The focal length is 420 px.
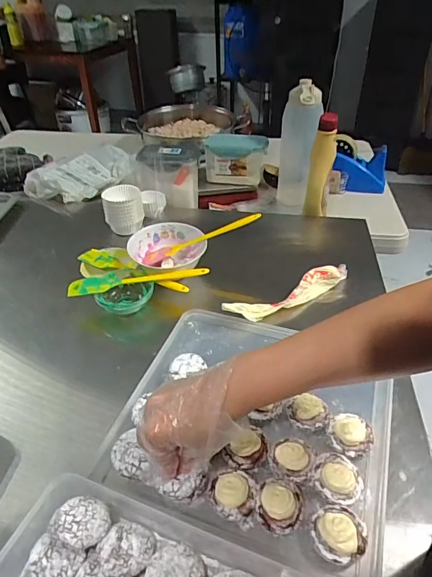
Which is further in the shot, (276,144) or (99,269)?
(276,144)

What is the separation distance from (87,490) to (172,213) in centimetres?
63.0

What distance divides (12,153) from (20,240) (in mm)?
463

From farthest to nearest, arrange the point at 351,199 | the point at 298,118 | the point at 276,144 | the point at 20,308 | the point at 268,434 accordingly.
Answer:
the point at 276,144, the point at 351,199, the point at 298,118, the point at 20,308, the point at 268,434

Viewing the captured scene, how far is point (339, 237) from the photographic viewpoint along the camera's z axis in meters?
0.908

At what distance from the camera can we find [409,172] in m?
2.594

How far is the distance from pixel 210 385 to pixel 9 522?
0.254 metres

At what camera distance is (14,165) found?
1075 mm

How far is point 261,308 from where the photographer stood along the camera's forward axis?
2.041ft

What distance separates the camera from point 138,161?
869 mm

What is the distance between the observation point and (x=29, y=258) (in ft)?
2.479

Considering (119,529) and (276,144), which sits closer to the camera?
(119,529)

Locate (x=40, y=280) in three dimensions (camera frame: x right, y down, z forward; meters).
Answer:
(-0.295, -0.013, 0.705)

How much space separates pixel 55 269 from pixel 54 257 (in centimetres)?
3.9

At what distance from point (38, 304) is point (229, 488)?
0.421 metres

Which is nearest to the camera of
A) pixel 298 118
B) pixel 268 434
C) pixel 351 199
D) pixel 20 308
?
pixel 268 434

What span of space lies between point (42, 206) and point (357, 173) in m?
0.748

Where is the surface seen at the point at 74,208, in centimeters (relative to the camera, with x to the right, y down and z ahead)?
(-31.2, -17.6, 92.8)

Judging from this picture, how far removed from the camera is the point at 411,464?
0.448 meters

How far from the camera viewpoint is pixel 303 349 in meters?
0.356

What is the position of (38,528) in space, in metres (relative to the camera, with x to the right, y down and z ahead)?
(-0.165, 0.223, 0.390)

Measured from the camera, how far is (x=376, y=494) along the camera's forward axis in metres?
0.416
